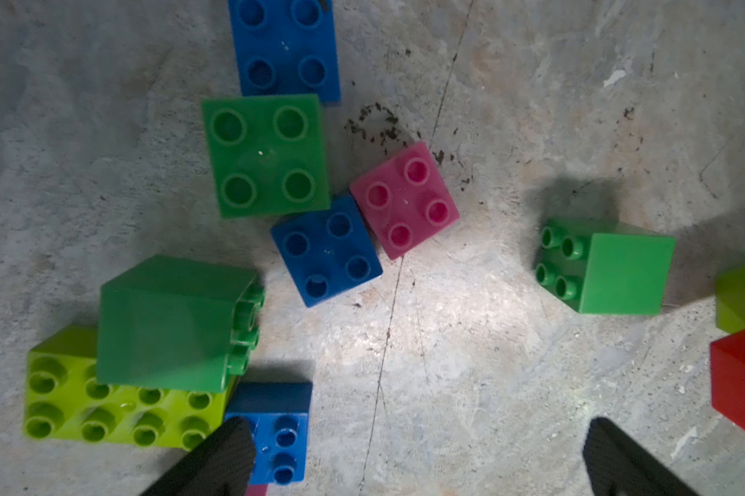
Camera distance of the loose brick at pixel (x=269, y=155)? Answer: 10.2cm
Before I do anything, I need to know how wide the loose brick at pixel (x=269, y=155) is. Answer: 3.2cm
